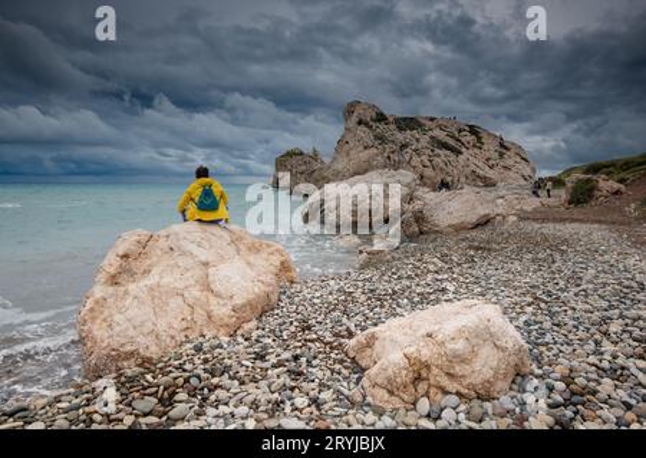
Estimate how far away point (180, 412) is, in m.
5.29
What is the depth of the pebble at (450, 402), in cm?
501.2
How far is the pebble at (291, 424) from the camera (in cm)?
489.5
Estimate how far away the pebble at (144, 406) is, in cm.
548.0
